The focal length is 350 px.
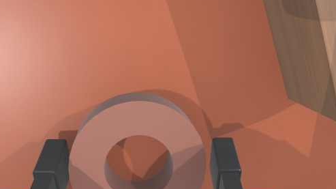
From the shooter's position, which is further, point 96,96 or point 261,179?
point 261,179

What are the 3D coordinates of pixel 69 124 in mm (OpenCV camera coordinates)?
(-49, 14, 170)

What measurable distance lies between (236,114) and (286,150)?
1.41 inches

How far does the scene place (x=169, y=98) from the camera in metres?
0.174

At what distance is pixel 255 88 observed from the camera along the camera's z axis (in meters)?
0.179

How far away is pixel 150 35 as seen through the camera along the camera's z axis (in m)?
0.167

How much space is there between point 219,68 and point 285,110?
0.043 metres

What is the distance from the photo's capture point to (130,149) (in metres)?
0.177

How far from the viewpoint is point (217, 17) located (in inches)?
6.65

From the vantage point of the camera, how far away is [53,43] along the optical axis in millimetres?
162

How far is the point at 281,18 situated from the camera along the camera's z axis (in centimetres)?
15.7

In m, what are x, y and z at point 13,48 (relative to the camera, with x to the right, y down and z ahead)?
(-0.072, -0.021, 0.160)

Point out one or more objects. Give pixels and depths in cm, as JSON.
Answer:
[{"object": "block", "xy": [328, 42], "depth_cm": 12.9}]

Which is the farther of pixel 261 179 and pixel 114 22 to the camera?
pixel 261 179

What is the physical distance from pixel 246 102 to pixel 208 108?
2.0cm

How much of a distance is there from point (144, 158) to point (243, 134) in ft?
0.176

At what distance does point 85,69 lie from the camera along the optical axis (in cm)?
16.6
